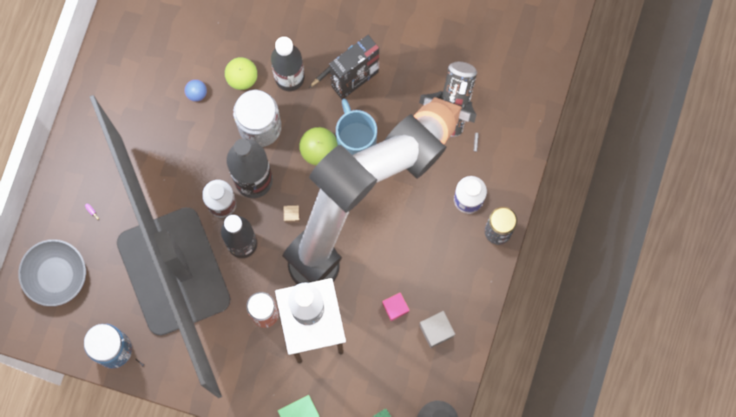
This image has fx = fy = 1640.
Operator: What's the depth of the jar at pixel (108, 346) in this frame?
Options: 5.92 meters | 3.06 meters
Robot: 3.06 meters
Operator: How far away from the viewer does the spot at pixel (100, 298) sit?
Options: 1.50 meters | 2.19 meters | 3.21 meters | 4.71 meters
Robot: 3.21 meters
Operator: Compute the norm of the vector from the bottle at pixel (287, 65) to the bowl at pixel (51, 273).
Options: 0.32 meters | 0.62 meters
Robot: 0.62 meters
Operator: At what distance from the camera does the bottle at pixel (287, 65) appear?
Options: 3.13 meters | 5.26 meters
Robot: 3.13 meters
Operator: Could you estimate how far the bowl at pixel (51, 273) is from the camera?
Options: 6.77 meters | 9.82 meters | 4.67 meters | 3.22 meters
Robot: 3.22 meters
